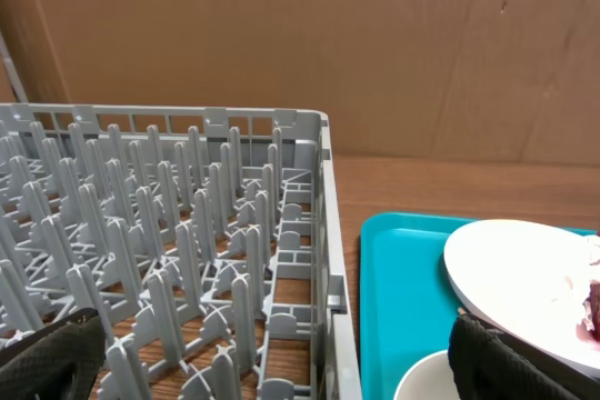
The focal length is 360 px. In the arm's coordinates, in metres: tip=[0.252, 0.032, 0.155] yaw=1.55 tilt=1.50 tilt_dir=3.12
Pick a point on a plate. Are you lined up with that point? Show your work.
Plate: at (523, 282)
Going straight down, the gripper lands: below the picture
Offset right in the picture ~ 0.234 m
Offset up in the picture ~ 0.189 m
Picture right, in the arm's axes = (cos(yaw), sin(yaw)) = (cos(1.55), sin(1.55)) = (0.021, 1.000)
Picture up, in the arm's axes = (-sin(yaw), cos(yaw)) = (-1.000, 0.021)
Move = offset right * picture right + offset up * picture up = 0.234 * (0.021, 1.000) + 0.189 * (-1.000, 0.021) = (-0.184, 0.238) m
Target = tip + move = (0.252, 0.032) + (-0.184, 0.238) = (0.068, 0.270) m
Length of the move = sqrt((-0.184)**2 + 0.238**2) = 0.301 m
Lined up (within 0.02 m)? 0.301 >= 0.02, so no
